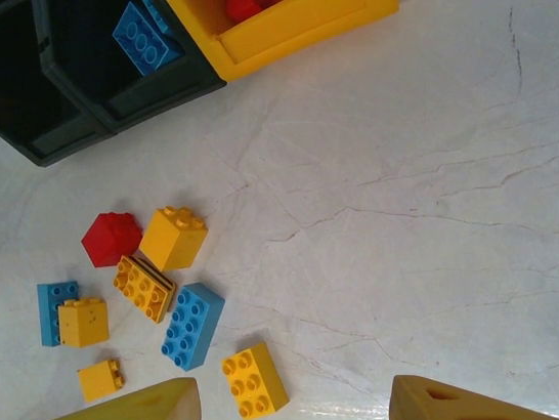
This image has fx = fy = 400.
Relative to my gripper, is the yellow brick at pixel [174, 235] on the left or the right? Easy: left.
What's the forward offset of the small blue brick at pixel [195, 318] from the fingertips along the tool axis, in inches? Something like 7.4 inches.
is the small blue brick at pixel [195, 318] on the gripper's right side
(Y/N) N.
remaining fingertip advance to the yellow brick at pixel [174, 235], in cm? That'd be 20.6 centimetres.
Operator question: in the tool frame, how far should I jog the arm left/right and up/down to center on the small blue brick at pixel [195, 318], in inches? Shift 2.9 inches left and 4.5 inches down.
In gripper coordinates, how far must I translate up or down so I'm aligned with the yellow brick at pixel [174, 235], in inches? Move the gripper 2.1 inches down.
